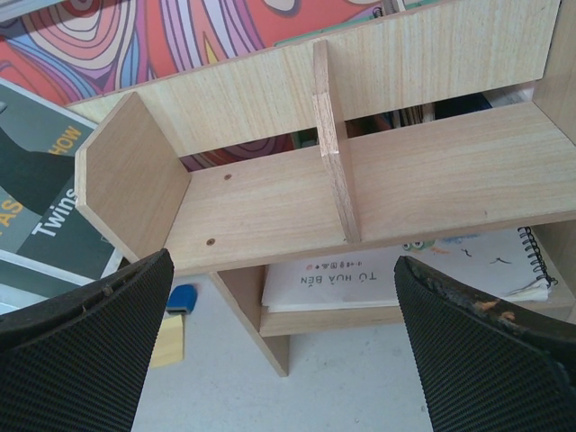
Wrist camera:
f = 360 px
The upright divider seen at column 335, row 154 — depth? A rough figure will do.
By my estimate, the upright divider seen at column 335, row 154 is 22 cm from the camera.
The surface at column 68, row 198 — depth? A rough figure will do.
The estimated depth of the surface at column 68, row 198 from the camera is 30 cm.
Say how much deeper the surface at column 211, row 55 sits than the surface at column 126, row 273. A rough figure will do.
The difference in camera distance, the surface at column 211, row 55 minus the surface at column 126, row 273, is 51 cm.
So how far away from us is the book seen at column 361, row 279 in this picture? A rough figure will do.
The book seen at column 361, row 279 is at a depth of 39 cm.
